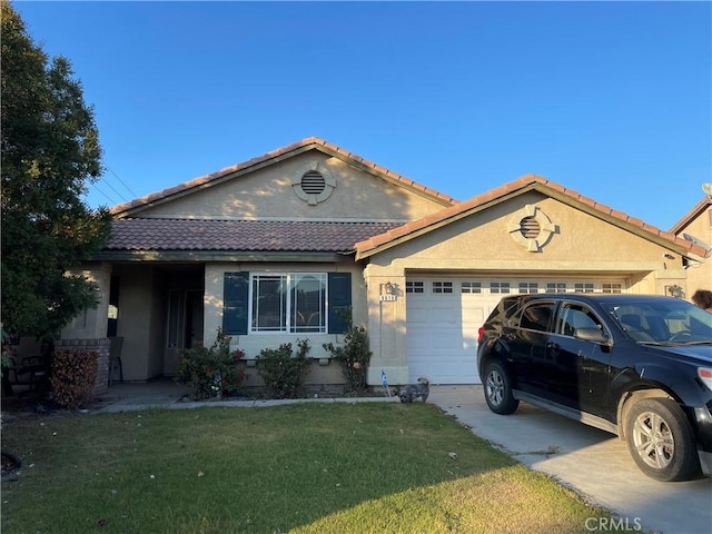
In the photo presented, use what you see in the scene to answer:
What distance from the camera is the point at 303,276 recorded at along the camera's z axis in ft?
35.0

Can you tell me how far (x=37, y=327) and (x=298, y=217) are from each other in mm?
6867

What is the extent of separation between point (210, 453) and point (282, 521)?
2086mm

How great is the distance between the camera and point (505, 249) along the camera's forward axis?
34.2ft

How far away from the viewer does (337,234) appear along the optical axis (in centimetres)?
1166

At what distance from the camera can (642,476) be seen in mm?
4945

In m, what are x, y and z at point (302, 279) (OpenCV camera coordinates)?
(-1.17, 0.28, 10.67)

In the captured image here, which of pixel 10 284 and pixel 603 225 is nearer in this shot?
pixel 10 284

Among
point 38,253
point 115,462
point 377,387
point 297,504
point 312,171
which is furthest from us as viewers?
point 312,171

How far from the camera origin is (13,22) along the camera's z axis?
6688 millimetres

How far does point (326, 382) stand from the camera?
10383 mm

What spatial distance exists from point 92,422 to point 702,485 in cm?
785

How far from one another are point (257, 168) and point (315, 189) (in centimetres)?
161

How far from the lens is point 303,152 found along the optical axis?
524 inches

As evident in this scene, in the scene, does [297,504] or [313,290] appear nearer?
[297,504]

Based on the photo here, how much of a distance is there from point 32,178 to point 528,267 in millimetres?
8951

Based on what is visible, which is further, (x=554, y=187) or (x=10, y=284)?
(x=554, y=187)

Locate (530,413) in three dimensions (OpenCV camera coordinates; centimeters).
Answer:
(278, 233, 785)

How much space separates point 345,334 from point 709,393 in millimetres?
6813

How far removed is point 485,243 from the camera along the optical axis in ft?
34.1

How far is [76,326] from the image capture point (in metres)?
9.75

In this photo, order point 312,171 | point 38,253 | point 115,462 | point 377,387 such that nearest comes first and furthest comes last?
point 115,462
point 38,253
point 377,387
point 312,171

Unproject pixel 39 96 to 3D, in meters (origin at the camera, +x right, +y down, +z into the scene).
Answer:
(-4.33, -2.33, 6.72)
